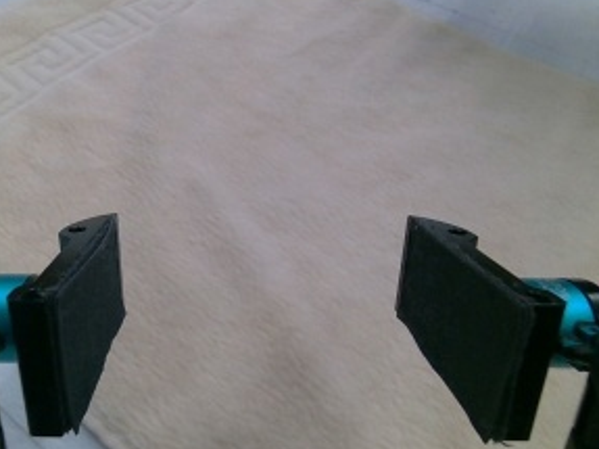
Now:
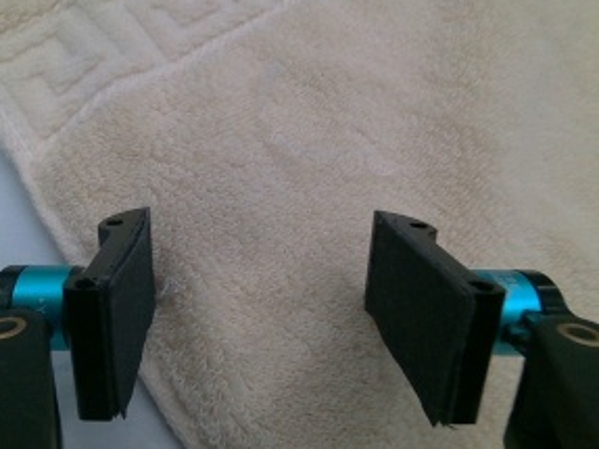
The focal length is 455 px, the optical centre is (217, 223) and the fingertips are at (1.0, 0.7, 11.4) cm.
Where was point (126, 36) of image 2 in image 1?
out of view
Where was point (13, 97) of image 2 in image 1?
out of view
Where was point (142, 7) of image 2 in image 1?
out of view
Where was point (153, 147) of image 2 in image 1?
out of view
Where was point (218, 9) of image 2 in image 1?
[8, 96]
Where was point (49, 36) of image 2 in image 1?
out of view
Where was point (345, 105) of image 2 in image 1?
[79, 135]
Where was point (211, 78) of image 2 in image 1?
[0, 136]
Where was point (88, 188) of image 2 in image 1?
out of view
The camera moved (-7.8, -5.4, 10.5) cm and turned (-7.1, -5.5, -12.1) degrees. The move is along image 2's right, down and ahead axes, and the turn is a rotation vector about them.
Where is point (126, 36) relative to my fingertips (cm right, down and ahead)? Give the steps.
Same point in image 1: out of view, so can't triangulate
Depth ≈ 14.8 cm
Right of the camera = (x - centre x) · depth / focal length = (126 - 217) · 14.8 / 455 = -3.0 cm
Down from the camera = (y - centre y) · depth / focal length = (36 - 223) · 14.8 / 455 = -6.1 cm
Offset = (right, down, depth) - fingertips = (-3.0, -6.1, 14.8) - (1.0, 0.7, 11.4) = (-4.0, -6.8, 3.4) cm
Would the fingertips close on that exact spot? no
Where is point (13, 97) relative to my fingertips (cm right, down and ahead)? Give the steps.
Same point in image 1: out of view, so can't triangulate
Depth ≈ 13.3 cm
Right of the camera = (x - centre x) · depth / focal length = (13 - 217) · 13.3 / 455 = -6.0 cm
Down from the camera = (y - centre y) · depth / focal length = (97 - 223) · 13.3 / 455 = -3.7 cm
Offset = (right, down, depth) - fingertips = (-6.0, -3.7, 13.3) - (1.0, 0.7, 11.4) = (-7.0, -4.4, 1.9) cm
Would the fingertips close on that exact spot? no
